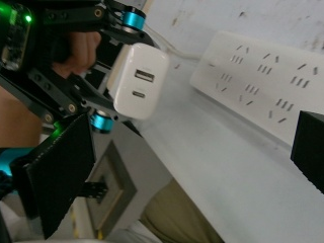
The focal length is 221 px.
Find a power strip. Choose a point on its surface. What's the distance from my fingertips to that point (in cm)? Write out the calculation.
Where the fingertips would meet: at (188, 134), depth ≈ 11.2 cm
Power strip: at (281, 86), depth ≈ 22.2 cm
Forward = object depth - fingertip depth = 22.2 - 11.2 = 11.0 cm
Right of the fingertips ≈ 10.3 cm
Down from the fingertips ≈ -4.2 cm
Straight-line distance = sqrt(forward^2 + right^2 + down^2) = sqrt(11.0^2 + 10.3^2 + (-4.2)^2) = 15.6 cm
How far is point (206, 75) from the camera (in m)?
0.30
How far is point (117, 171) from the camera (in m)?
1.71
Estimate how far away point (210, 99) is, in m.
0.32
